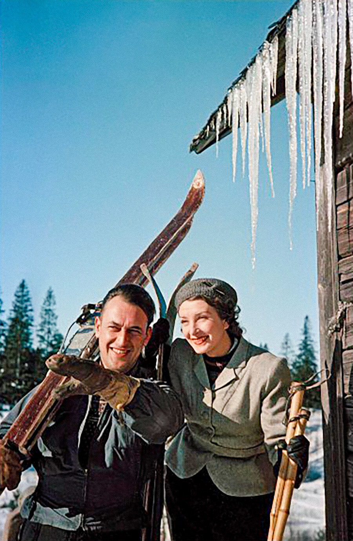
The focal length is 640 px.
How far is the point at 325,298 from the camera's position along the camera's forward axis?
306 cm

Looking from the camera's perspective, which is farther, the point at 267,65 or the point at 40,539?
the point at 267,65

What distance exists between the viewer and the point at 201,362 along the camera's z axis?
298 cm

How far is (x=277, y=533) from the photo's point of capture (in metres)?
2.60

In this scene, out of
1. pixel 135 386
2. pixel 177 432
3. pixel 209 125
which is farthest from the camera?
pixel 209 125

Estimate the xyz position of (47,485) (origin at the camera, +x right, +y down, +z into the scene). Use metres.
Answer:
(-0.54, 0.90, 2.65)

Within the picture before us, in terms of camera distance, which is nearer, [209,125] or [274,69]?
[274,69]

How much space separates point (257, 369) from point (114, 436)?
703 millimetres

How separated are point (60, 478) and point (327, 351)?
1346 mm

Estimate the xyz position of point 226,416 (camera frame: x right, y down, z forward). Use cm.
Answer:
(22, 65, 284)

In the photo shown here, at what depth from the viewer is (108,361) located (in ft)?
8.79

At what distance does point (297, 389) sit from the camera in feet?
8.75

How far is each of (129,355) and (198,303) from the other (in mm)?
429

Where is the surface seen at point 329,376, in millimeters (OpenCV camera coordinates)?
(719, 498, 2992)

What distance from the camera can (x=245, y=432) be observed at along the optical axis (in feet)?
9.32

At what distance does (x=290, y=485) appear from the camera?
2590 mm

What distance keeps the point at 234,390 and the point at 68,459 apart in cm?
78

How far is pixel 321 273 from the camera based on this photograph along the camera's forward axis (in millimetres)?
3119

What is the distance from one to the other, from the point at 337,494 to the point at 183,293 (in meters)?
1.14

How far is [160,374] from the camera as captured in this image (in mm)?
3002

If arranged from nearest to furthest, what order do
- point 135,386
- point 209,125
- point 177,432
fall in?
point 135,386 < point 177,432 < point 209,125

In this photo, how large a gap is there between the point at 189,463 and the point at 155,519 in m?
0.29

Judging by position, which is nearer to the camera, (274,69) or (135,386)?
(135,386)
